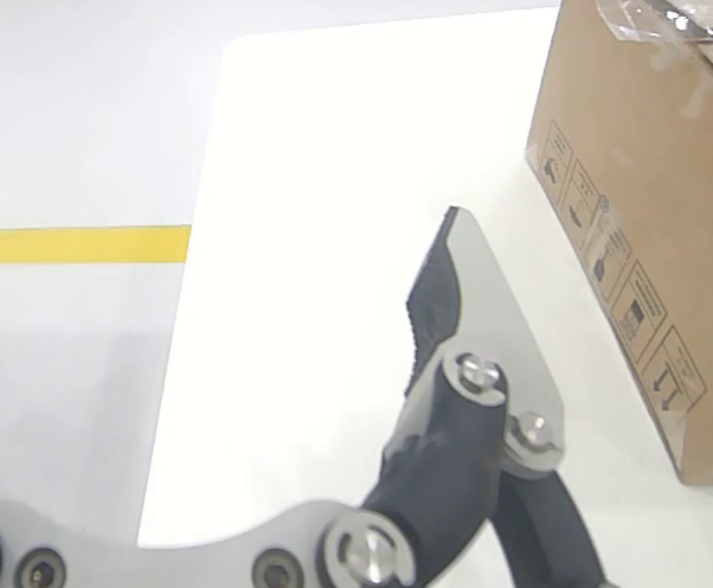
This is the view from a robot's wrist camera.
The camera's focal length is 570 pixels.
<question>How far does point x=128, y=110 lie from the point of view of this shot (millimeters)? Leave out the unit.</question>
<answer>1429</answer>
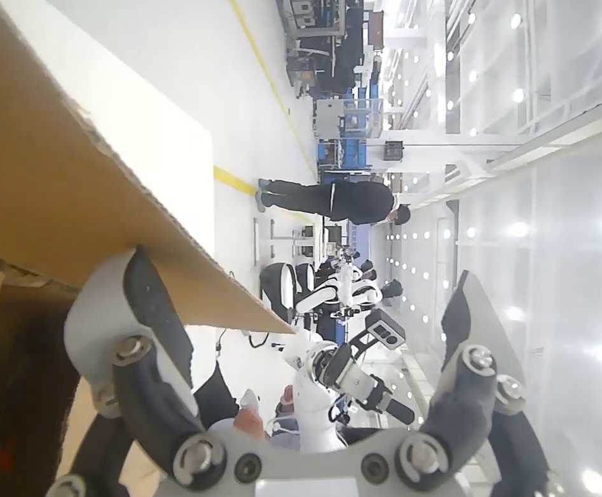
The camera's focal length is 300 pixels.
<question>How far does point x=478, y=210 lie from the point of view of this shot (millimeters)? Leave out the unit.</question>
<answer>6598</answer>
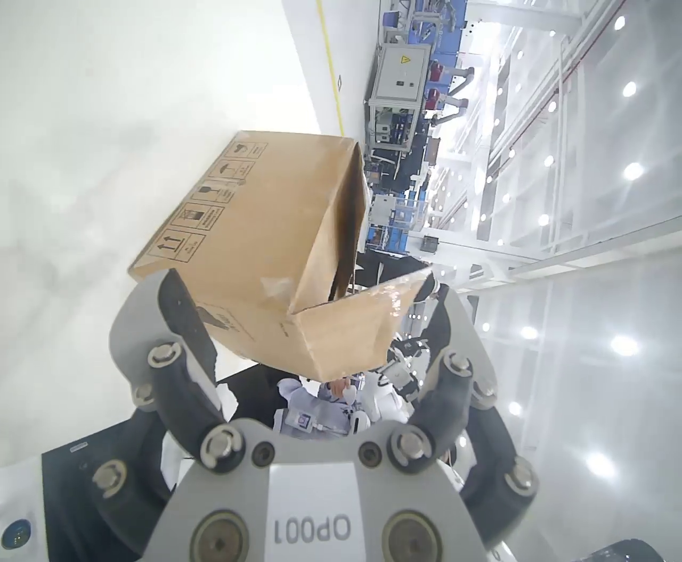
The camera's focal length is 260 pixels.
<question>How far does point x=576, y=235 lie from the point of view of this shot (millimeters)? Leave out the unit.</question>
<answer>4594</answer>
